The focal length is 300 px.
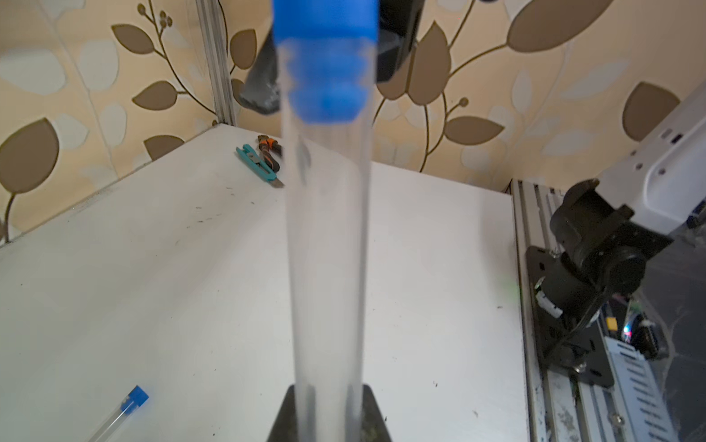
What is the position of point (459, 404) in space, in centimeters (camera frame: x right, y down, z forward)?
(10.6, 17.4, 30.7)

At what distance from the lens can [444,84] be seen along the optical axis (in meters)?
0.62

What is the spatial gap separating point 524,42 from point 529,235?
30.5 cm

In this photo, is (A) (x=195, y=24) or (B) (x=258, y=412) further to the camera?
(A) (x=195, y=24)

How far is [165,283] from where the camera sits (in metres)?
0.38

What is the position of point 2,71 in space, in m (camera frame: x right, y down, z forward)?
(-0.482, -0.192, 0.380)

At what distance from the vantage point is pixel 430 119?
658mm

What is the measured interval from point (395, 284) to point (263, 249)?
0.20m

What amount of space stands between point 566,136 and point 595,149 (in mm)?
53

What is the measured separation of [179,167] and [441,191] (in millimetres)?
526

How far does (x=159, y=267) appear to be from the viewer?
39.5 cm

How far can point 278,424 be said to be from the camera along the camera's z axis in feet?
0.23

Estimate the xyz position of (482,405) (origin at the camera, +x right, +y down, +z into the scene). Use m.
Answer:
(0.130, 0.175, 0.309)

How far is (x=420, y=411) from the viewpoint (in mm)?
297

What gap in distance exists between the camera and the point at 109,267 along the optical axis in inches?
15.15

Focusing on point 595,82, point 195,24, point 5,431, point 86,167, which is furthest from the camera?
point 195,24

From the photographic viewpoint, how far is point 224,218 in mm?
484

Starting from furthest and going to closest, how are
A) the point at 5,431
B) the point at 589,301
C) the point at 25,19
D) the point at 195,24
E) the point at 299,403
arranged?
the point at 195,24, the point at 25,19, the point at 589,301, the point at 5,431, the point at 299,403

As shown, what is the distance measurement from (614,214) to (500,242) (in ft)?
0.66

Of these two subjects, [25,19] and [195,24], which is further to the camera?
[195,24]

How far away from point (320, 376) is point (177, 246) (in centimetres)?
43.1

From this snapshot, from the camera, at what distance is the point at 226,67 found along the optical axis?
2.425 ft

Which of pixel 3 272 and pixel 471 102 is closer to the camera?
pixel 3 272
